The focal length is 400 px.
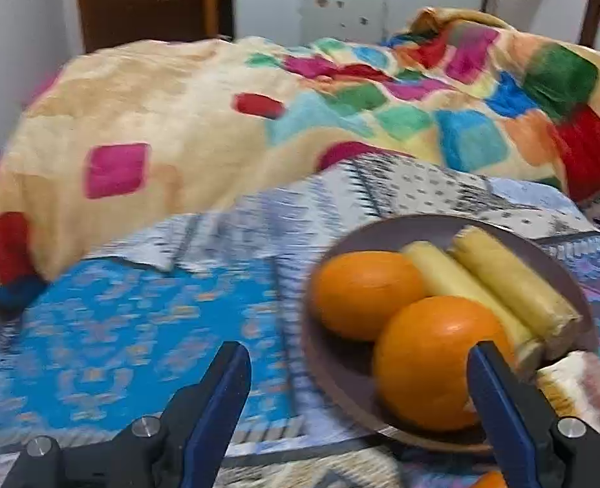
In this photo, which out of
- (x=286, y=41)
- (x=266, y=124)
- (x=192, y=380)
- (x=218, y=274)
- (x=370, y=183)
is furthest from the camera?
(x=286, y=41)

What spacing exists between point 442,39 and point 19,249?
1034 millimetres

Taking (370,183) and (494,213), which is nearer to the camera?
(494,213)

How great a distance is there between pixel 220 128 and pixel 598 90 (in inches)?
24.28

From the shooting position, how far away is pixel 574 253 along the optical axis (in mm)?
284

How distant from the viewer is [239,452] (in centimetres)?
19.0

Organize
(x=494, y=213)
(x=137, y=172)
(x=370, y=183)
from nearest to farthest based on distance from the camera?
(x=494, y=213), (x=370, y=183), (x=137, y=172)

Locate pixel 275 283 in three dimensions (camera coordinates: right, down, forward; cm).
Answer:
(-1.8, 2.8, 28.0)

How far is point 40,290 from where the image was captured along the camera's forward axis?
0.50 meters

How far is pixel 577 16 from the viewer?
1211 millimetres

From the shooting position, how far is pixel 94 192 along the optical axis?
46.6 cm

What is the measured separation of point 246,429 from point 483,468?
130mm

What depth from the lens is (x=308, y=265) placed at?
0.964ft

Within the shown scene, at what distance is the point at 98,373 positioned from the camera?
228mm

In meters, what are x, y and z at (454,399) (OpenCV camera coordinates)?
(0.064, 0.066, 0.151)

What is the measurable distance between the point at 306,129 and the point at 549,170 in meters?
0.37

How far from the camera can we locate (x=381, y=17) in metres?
1.48

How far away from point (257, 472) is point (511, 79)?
791 millimetres

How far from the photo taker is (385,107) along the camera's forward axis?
1.967ft

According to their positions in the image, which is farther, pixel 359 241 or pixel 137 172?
pixel 137 172

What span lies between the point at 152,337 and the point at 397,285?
16.2 centimetres

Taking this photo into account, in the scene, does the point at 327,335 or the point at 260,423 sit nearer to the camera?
the point at 260,423

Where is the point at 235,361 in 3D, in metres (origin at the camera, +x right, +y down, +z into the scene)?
(-0.019, 0.033, 0.110)
